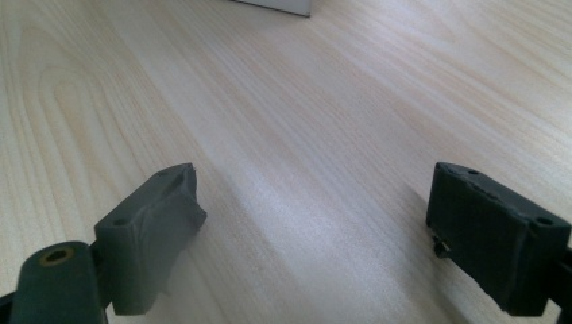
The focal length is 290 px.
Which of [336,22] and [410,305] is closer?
[410,305]

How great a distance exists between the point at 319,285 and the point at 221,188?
0.049m

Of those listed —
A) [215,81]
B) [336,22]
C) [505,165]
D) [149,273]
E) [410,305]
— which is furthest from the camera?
[336,22]

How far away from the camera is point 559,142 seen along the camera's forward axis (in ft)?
0.390

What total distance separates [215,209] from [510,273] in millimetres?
86

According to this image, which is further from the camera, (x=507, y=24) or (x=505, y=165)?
(x=507, y=24)

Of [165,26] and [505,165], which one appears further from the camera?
[165,26]

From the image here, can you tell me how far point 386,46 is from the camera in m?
0.147

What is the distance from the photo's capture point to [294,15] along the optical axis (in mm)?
160

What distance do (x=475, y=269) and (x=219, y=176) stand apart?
0.281 feet

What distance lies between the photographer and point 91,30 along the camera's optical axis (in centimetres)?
15.5

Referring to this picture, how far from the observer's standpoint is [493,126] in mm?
123

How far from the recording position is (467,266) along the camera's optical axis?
75 millimetres

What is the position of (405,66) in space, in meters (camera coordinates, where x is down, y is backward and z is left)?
(-0.045, -0.140, -0.057)

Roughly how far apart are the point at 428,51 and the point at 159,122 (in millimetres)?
132

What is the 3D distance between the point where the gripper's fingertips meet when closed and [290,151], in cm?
1.4

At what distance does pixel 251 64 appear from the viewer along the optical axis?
142 mm

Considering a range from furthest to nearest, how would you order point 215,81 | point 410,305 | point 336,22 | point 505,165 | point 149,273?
point 336,22, point 215,81, point 505,165, point 410,305, point 149,273

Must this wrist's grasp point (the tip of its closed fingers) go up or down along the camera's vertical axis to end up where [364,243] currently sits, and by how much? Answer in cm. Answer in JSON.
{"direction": "down", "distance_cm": 2.1}

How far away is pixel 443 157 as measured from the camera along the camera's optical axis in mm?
116

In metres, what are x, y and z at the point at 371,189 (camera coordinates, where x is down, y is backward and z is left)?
(0.010, -0.109, -0.032)

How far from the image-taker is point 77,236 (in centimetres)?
10.2

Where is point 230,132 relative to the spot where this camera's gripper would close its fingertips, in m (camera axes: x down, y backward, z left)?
(-0.018, -0.010, 0.032)

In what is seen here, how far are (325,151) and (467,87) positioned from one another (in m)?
0.076

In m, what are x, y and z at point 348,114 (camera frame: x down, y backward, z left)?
(-0.021, -0.127, -0.027)

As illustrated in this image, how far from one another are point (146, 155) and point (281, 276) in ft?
0.232

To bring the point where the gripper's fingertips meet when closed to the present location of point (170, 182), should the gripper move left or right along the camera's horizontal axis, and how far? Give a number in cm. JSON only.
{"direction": "left", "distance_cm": 3.8}
